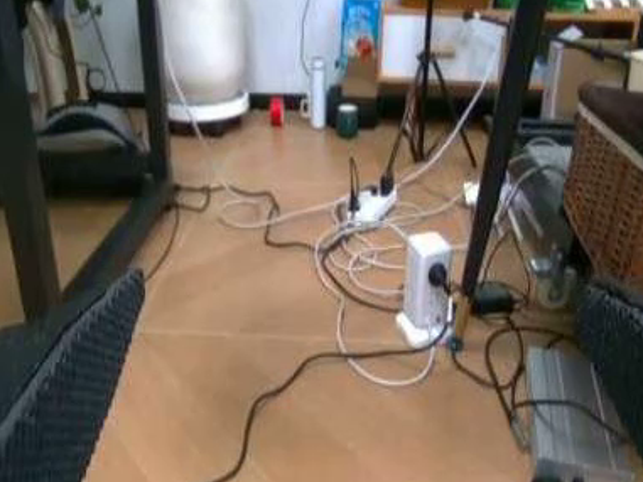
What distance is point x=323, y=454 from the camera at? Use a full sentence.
The z-distance from the camera to point x=323, y=454 is 0.881 metres.
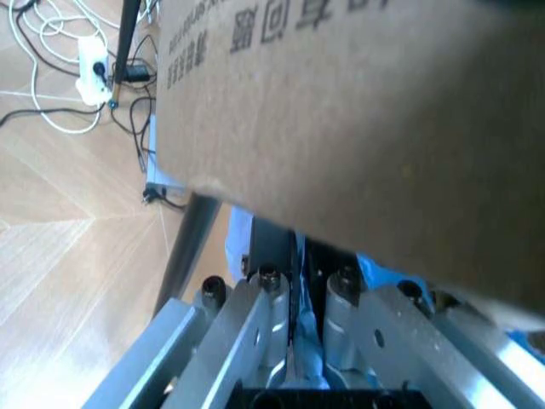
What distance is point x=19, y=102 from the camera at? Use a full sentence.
The z-distance from the camera to point x=19, y=102 is 0.907 metres.
